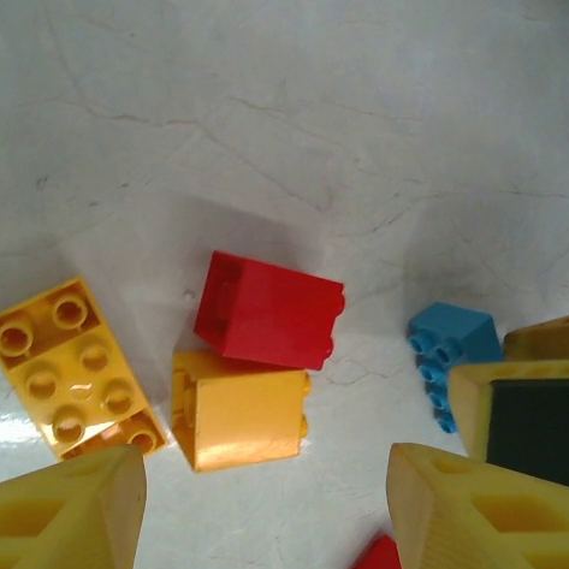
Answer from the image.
> If this photo were flipped left to right, would the small blue brick at (451, 349) appear to the right or left of the flat yellow brick at (67, 367)?
Left
> If I exchange the positions of the red brick at (268, 309) and the small blue brick at (451, 349), which way does the red brick at (268, 309) travel in this photo, left or right?
Right
> Going sideways from the left border of the picture to the red brick at (268, 309), would the path cross the flat yellow brick at (67, 367)'s horizontal position?
Yes
